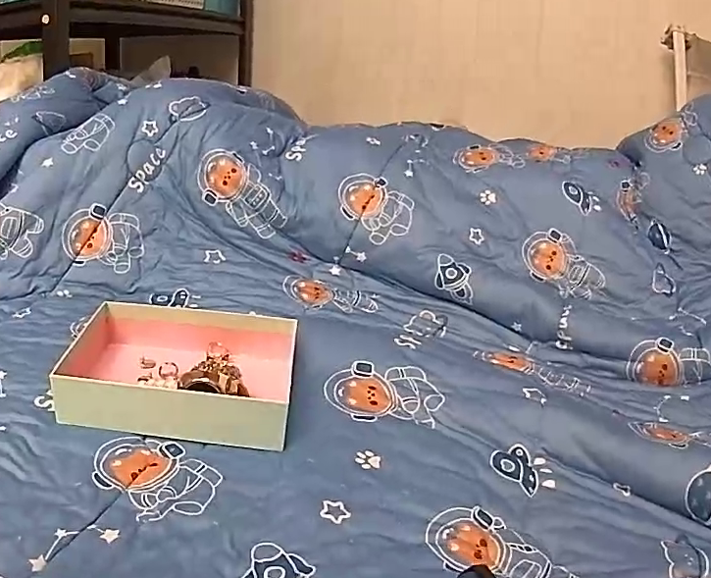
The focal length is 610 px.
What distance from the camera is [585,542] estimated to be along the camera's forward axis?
1.370ft

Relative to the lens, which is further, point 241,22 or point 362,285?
point 241,22

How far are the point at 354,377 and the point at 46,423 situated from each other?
0.948ft

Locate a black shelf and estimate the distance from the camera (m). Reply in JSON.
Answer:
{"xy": [92, 11], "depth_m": 0.997}

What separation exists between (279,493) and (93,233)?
45.7 centimetres

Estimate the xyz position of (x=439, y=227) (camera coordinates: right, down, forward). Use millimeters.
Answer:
(112, -82, 786)

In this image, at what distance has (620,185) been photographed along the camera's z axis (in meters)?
0.878

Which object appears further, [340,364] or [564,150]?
[564,150]

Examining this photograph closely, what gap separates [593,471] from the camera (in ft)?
1.608

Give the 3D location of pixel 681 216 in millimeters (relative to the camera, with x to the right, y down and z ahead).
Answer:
(483, -124, 793)

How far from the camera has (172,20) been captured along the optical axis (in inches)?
49.56

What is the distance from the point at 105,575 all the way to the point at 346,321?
45.6cm

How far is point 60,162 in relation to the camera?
68.9cm

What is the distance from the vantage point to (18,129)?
2.438 feet

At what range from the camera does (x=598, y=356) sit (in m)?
0.690

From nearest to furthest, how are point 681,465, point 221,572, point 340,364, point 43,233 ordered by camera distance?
1. point 221,572
2. point 681,465
3. point 340,364
4. point 43,233

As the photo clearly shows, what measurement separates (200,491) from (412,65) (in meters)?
1.378

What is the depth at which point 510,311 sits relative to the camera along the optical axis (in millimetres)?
746
